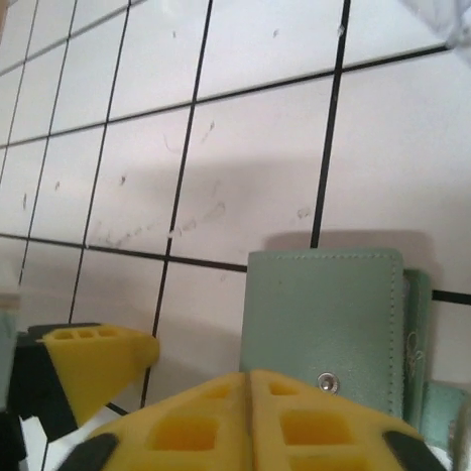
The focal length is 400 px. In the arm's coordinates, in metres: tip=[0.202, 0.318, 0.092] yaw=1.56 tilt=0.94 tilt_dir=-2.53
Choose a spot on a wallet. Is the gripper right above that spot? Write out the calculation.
Wallet: at (337, 320)
Going straight down, the gripper lands at: (362, 376)
Error right in the picture ~ -0.007 m
Error up in the picture ~ 0.020 m
Picture right, in the arm's axes = (cos(yaw), sin(yaw)) = (cos(1.56), sin(1.56)) = (0.011, 1.000)
Picture up, in the arm's axes = (-sin(yaw), cos(yaw)) = (-1.000, 0.011)
Move = error right * picture right + error up * picture up = -0.007 * (0.011, 1.000) + 0.020 * (-1.000, 0.011) = (-0.020, -0.007) m
New position = tip + move = (0.202, 0.318) + (-0.020, -0.007) = (0.182, 0.311) m
Length of the move = sqrt((-0.020)**2 + (-0.007)**2) = 0.021 m
Lined up (within 0.02 m)? 0.021 >= 0.02, so no
